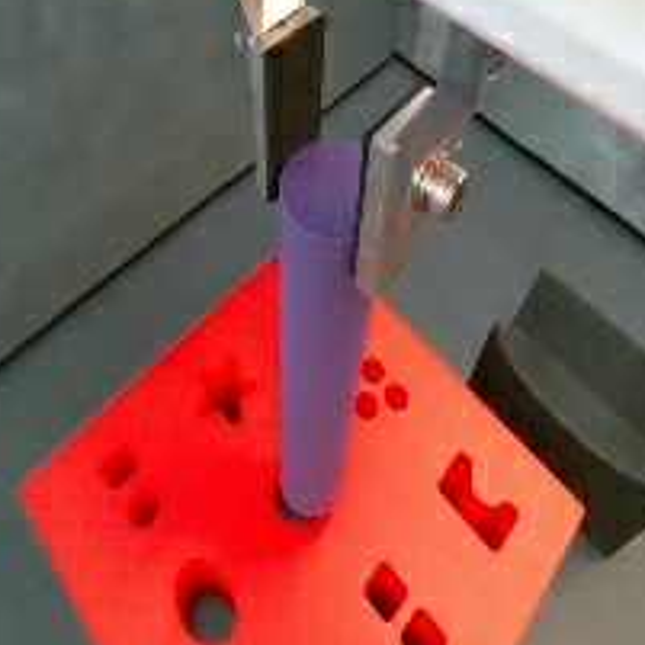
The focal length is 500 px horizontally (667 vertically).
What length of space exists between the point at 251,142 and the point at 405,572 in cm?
31.9

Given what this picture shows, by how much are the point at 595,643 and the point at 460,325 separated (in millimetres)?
182

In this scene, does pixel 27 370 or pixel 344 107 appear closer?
pixel 27 370

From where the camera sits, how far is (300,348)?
0.180 meters

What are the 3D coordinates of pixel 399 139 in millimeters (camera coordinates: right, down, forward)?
(18, -32, 119)

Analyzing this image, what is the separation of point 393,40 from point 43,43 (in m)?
0.350

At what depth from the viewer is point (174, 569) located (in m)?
0.260

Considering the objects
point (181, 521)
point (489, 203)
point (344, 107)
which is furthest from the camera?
point (344, 107)

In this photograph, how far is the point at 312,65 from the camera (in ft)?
0.496

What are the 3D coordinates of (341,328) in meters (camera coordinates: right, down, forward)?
(0.006, 0.002, 0.170)

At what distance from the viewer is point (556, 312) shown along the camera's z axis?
0.387m

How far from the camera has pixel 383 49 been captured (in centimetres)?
54.4

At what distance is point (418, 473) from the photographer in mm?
296

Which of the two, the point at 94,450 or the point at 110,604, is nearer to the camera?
the point at 110,604

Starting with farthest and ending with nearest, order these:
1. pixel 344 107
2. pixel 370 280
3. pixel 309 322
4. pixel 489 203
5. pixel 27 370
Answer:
pixel 344 107 → pixel 489 203 → pixel 27 370 → pixel 309 322 → pixel 370 280

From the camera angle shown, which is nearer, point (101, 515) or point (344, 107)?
point (101, 515)

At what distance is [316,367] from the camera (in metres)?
0.184

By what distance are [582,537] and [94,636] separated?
300mm

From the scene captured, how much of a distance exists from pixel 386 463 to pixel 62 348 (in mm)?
250

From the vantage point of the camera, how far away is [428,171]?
11.9 centimetres

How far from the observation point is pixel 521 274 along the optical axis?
437 mm

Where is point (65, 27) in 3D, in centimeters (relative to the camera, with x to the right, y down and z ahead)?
(-19.3, -16.7, 36.6)

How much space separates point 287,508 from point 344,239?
19.7 centimetres
